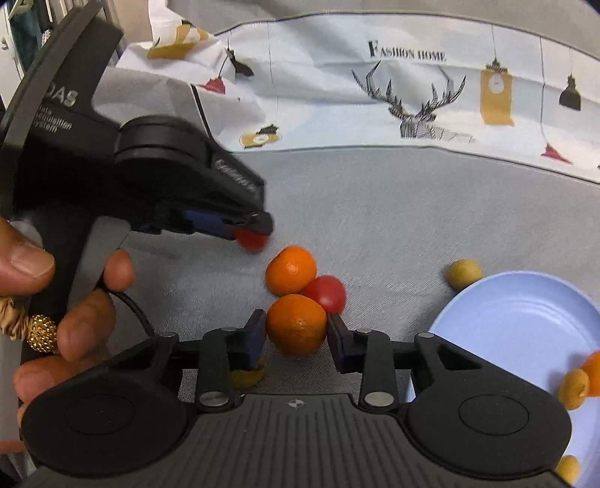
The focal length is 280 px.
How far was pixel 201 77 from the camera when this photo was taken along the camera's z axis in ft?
1.10

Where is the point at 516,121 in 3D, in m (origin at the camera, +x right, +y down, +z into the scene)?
(0.375, -0.226, 0.331)

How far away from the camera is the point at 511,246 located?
210 millimetres

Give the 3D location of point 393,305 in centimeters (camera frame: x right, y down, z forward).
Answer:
(7.1, 3.9, 19.8)

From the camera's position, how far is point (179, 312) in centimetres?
21.5

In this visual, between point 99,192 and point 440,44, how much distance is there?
48.5 cm

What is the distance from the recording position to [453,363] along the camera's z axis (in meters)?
0.07

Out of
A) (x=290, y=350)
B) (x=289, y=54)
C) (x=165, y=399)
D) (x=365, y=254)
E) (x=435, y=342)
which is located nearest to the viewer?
(x=165, y=399)

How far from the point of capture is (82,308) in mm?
88

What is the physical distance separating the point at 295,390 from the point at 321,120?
15.51 inches

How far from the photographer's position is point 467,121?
1.179ft

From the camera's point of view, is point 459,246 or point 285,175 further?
point 285,175

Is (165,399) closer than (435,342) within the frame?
Yes

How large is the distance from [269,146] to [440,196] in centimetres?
24.4

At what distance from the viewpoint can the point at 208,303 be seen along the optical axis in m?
0.22

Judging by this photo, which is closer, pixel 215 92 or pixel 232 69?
pixel 215 92

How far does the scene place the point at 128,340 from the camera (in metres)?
0.20

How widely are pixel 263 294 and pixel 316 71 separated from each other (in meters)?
0.38

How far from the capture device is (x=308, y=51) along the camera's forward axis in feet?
1.22

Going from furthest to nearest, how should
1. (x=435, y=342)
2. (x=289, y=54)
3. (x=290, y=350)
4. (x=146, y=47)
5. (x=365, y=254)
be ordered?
(x=289, y=54)
(x=146, y=47)
(x=365, y=254)
(x=290, y=350)
(x=435, y=342)

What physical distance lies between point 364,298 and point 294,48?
0.41m

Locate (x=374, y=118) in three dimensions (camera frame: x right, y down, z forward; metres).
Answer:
(0.121, -0.213, 0.396)

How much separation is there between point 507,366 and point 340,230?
18.4cm
